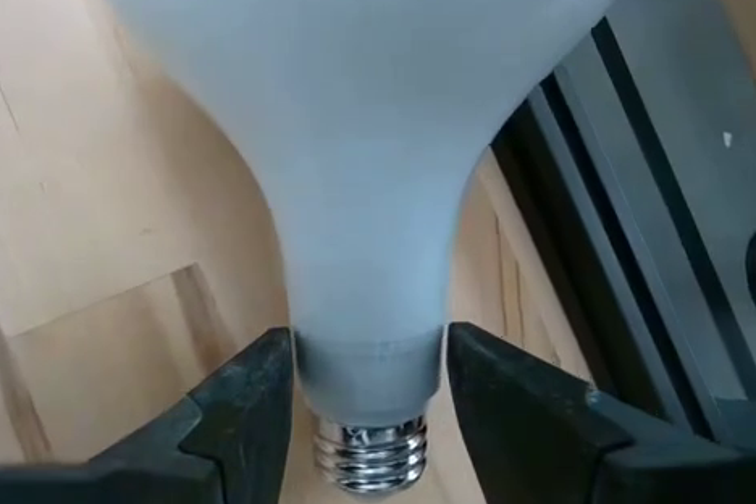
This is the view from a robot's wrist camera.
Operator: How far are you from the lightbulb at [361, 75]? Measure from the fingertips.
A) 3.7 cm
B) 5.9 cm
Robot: B) 5.9 cm
